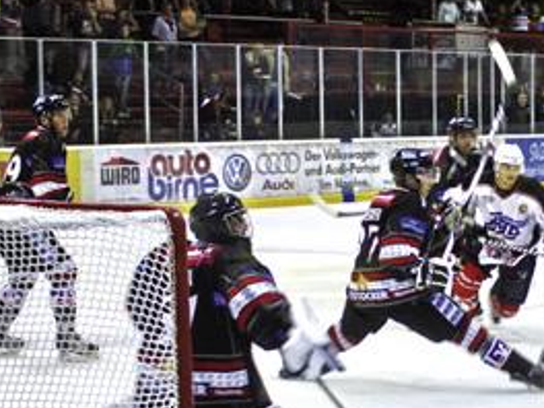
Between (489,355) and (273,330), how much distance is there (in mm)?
1958

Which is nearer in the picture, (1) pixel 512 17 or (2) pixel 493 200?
(2) pixel 493 200

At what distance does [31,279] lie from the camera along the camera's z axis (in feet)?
15.1

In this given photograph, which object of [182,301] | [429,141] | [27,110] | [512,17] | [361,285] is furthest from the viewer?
[512,17]

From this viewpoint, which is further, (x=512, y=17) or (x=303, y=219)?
(x=512, y=17)

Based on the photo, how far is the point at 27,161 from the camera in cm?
719

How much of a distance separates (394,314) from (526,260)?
198cm

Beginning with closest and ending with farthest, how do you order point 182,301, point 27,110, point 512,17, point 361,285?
point 182,301 < point 361,285 < point 27,110 < point 512,17

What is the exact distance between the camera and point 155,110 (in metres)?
16.5

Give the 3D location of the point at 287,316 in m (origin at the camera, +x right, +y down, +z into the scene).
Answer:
(0.04, 0.32, 4.20)

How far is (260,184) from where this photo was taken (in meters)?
17.9

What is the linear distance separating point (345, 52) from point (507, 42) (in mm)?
4763

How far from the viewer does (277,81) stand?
17883 millimetres

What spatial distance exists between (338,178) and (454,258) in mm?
10970

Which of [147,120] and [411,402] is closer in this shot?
[411,402]

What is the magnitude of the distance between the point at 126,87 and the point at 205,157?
140cm

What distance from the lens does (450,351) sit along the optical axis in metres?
7.31

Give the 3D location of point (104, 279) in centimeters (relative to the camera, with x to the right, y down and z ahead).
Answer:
(-49, 22, 428)

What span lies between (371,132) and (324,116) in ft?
2.86

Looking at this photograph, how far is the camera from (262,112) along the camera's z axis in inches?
700

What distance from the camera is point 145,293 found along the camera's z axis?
4201mm

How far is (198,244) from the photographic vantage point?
4.54m

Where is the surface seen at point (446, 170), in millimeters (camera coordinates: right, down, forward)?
(957, -187, 8010)
